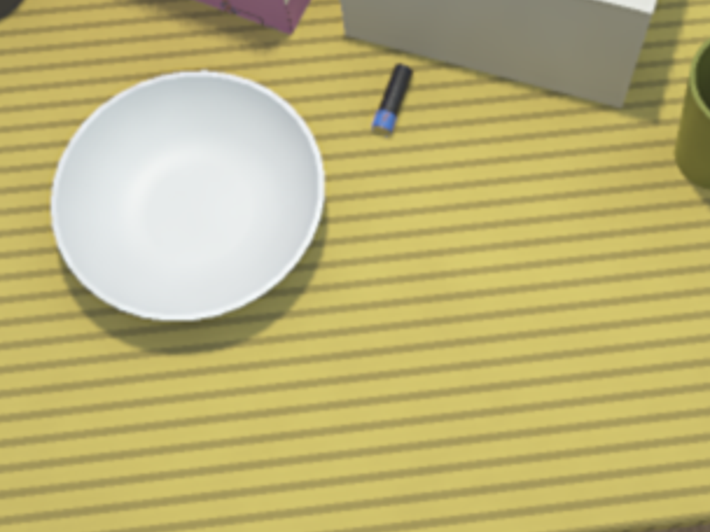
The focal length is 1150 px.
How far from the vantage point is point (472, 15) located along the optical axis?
2.376 ft

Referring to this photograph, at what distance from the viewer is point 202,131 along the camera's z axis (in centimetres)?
77.2

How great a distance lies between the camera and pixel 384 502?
2.269ft

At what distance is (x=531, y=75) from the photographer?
77.0 cm
